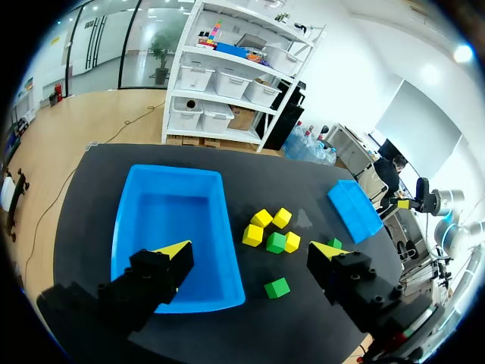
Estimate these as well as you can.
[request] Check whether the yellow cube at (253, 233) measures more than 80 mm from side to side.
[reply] Nope.
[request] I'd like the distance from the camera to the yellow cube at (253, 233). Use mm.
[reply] 290 mm.
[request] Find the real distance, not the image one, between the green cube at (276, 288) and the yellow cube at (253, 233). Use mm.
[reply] 113 mm.
